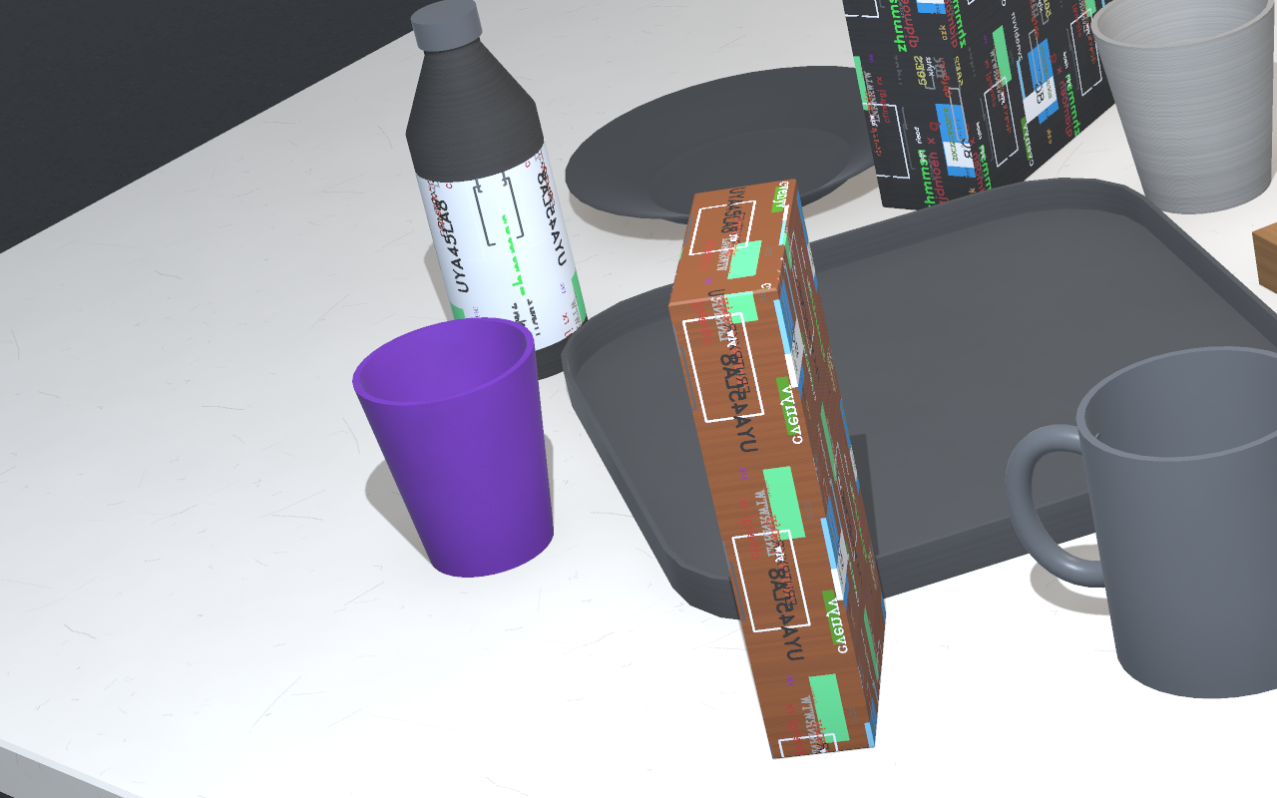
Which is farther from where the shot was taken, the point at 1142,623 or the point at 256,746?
the point at 256,746

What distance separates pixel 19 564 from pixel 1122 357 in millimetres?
495

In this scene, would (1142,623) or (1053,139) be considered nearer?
(1142,623)

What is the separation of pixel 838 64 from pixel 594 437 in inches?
17.00

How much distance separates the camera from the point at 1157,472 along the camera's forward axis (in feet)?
3.71

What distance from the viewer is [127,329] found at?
1.68 m

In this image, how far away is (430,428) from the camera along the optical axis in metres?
1.32

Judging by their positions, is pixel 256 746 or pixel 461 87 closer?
pixel 256 746

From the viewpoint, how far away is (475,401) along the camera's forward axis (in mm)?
1320

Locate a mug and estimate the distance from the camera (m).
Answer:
[1175,516], 1.138 m

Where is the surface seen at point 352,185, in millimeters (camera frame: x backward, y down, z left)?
(-1794, -116, 156)

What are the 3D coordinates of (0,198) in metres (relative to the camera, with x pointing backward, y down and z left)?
(-3.710, -0.226, 0.718)

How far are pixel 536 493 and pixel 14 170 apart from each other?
2.53m

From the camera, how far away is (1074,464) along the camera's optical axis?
1337mm

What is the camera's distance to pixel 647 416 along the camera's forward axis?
1.46 meters

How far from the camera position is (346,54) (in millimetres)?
3897

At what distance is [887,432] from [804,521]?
256 millimetres

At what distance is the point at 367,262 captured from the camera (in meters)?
1.69
